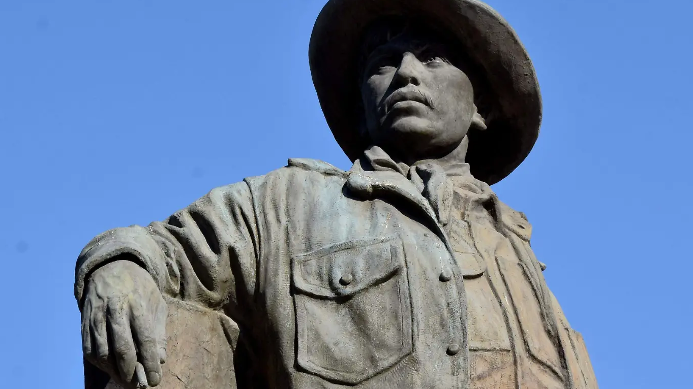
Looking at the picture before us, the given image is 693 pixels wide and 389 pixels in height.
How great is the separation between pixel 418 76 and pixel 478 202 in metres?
0.78

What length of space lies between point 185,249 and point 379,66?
1926 millimetres

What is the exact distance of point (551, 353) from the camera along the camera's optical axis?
8642 millimetres

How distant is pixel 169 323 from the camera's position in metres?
8.17

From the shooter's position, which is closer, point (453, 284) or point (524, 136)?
point (453, 284)

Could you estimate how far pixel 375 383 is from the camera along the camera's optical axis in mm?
7794

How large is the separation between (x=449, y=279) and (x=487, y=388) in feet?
1.76

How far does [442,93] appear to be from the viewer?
9521 mm

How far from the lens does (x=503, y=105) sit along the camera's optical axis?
999 cm

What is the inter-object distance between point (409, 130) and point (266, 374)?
1743mm

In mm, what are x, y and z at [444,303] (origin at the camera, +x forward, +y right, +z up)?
(8084, 448, -503)

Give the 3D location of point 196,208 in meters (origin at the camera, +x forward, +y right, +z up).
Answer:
(8.51, -0.72, -0.07)

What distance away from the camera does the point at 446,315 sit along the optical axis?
804cm

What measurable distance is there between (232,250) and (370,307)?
753mm

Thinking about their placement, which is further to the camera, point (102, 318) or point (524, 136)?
point (524, 136)

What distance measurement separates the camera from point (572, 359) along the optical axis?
8803 mm

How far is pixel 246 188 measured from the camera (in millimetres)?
8644

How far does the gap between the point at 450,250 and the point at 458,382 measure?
782 mm

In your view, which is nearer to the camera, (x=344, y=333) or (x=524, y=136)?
(x=344, y=333)

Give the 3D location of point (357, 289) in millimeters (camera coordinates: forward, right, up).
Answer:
(8064, 51, -436)

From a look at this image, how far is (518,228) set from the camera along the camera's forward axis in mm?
9355
